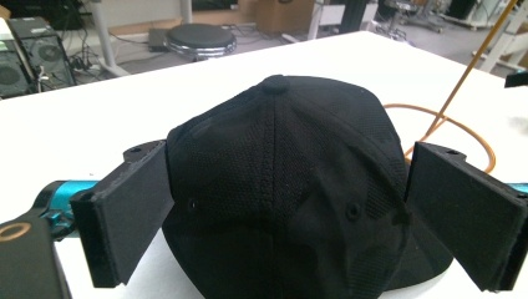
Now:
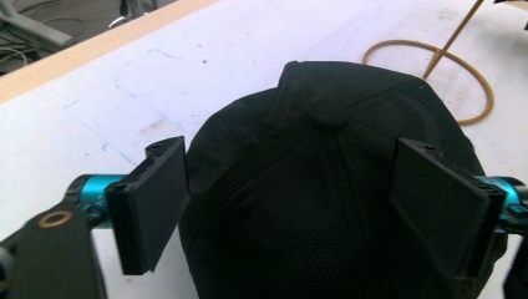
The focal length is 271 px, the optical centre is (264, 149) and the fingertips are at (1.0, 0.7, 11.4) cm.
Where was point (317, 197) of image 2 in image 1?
[250, 129]
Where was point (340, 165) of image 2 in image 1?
[272, 112]
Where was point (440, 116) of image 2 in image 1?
[368, 109]
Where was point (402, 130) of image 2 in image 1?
[328, 104]
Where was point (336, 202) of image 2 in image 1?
[261, 134]
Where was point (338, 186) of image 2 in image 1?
[266, 124]
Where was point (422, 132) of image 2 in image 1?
[343, 109]
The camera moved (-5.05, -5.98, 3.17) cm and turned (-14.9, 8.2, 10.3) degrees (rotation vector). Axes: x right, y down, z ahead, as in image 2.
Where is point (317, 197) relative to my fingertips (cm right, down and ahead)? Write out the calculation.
Same point in image 1: (250, 129)
Lens distortion: small
Corrected for the turn = (250, 129) rotated by (14.9, -8.2, -10.3) degrees = (198, 61)
Shift in y = 61 - 197 = -136 px
Pixels from centre = 61 - 149 = -88 px
Depth = (focal length * move down - pixels from centre * move ahead) / shift = (271 * (-5.98) - (-88) * 3.17) / (-136) = (-1620.58 - (-278.96)) / (-136) = -1341.62 / (-136) = 9.9 cm
Right of the camera = (x - centre x) * depth / focal length = (317 - 264) * 9.9 / 271 = 1.9 cm
Down from the camera = (y - centre y) * depth / focal length = (197 - 149) * 9.9 / 271 = 1.8 cm
From the fingertips = (right, down, depth) - fingertips = (1.9, 1.8, 9.9) - (1.0, 0.7, 11.4) = (0.9, 1.1, -1.5) cm
Between the fingers? yes
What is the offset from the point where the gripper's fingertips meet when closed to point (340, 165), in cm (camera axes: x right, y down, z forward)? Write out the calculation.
Same point in image 1: (272, 112)
Lens distortion: small
Corrected for the turn = (272, 112) rotated by (14.9, -8.2, -10.3) degrees = (218, 38)
Shift in y = 38 - 165 = -127 px
Pixels from centre = 38 - 149 = -111 px
Depth = (focal length * move down - pixels from centre * move ahead) / shift = (271 * (-5.98) - (-111) * 3.17) / (-127) = (-1620.58 - (-351.87)) / (-127) = -1268.71 / (-127) = 10.0 cm
Right of the camera = (x - centre x) * depth / focal length = (340 - 264) * 10.0 / 271 = 2.8 cm
Down from the camera = (y - centre y) * depth / focal length = (165 - 149) * 10.0 / 271 = 0.6 cm
From the fingertips = (right, down, depth) - fingertips = (2.8, 0.6, 10.0) - (1.0, 0.7, 11.4) = (1.8, -0.1, -1.4) cm
Between the fingers? yes
